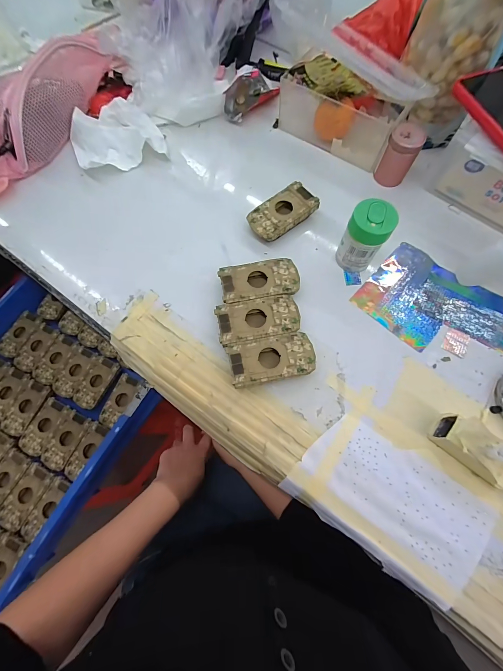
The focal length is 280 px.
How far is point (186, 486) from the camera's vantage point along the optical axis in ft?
1.331

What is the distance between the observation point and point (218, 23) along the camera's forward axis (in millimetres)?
424

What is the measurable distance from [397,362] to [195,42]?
525 millimetres

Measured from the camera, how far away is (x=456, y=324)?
35.3cm

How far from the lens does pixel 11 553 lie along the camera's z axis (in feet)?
1.465

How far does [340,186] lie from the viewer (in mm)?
431

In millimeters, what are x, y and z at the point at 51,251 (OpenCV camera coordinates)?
(-280, -118, 396)

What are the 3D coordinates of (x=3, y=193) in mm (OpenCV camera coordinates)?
(-370, -211, 422)

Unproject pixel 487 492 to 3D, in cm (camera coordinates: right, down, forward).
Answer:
(24.2, 16.2, 29.1)

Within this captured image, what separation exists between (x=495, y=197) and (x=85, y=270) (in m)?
0.560

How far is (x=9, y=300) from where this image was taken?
0.567 m

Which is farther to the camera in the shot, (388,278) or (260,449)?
(388,278)

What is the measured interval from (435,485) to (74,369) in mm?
606

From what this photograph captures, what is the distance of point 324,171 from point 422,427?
381 mm

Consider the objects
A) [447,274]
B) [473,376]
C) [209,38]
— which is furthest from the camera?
[209,38]

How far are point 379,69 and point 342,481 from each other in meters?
0.558

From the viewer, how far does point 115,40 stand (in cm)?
39.9

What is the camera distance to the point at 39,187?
43.1 cm

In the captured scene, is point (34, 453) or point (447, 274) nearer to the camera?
point (447, 274)

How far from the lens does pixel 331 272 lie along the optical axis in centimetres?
38.3

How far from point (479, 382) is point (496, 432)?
2.18 inches

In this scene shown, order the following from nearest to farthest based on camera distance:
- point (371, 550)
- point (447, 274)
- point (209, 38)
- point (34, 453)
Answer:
point (371, 550) → point (447, 274) → point (209, 38) → point (34, 453)

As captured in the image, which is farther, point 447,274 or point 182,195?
point 182,195
